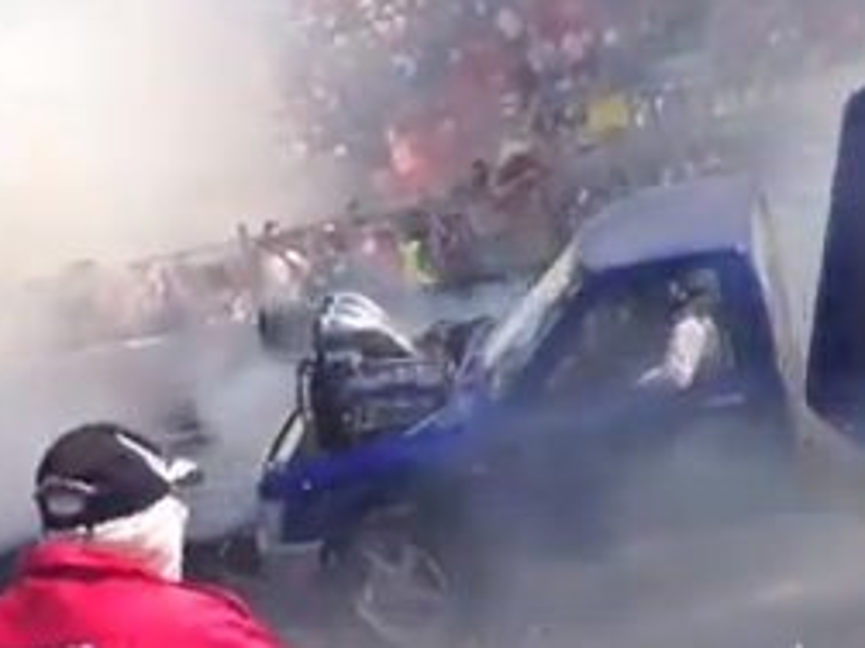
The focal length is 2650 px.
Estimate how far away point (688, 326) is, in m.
6.969
